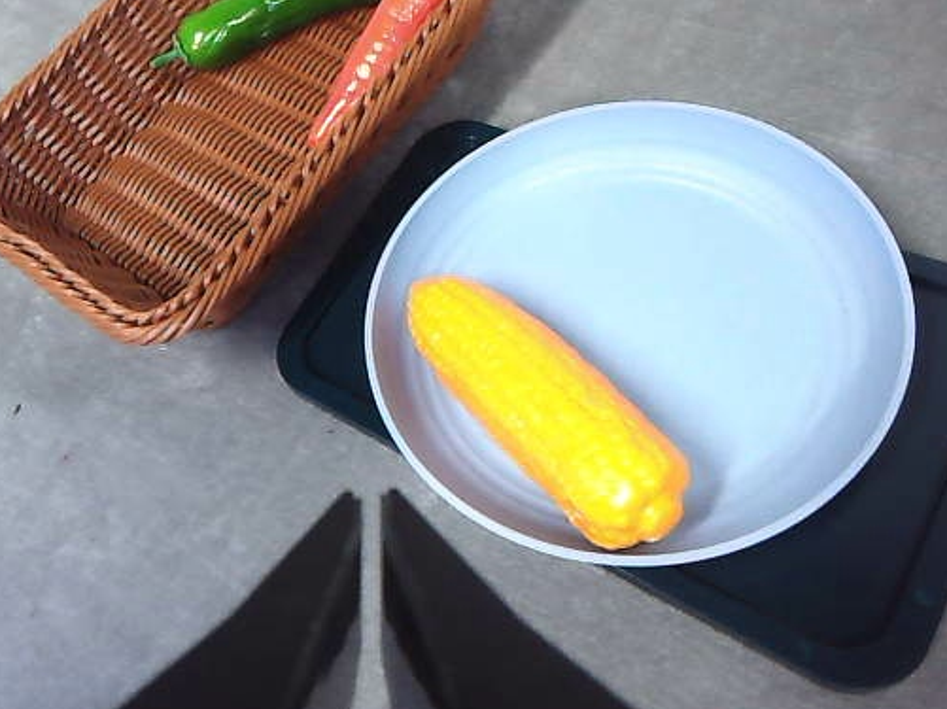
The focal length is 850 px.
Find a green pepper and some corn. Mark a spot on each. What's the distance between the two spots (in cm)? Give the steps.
Green pepper: at (275, 12), depth: about 47.2 cm
Corn: at (549, 409), depth: about 29.6 cm
Difference in the image plane: about 23.0 cm
Depth difference = 47.2 - 29.6 = 17.6 cm
Distance = sqrt(difference in the image plane^2 + depth difference^2) = sqrt(23.0^2 + 17.6^2) = 29.0 cm
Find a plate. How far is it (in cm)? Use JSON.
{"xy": [806, 220], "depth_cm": 33.6}
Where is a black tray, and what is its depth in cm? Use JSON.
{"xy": [881, 598], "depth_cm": 27.8}
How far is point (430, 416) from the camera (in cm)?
33.8
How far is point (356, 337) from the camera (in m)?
0.39
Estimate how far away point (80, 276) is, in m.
0.36
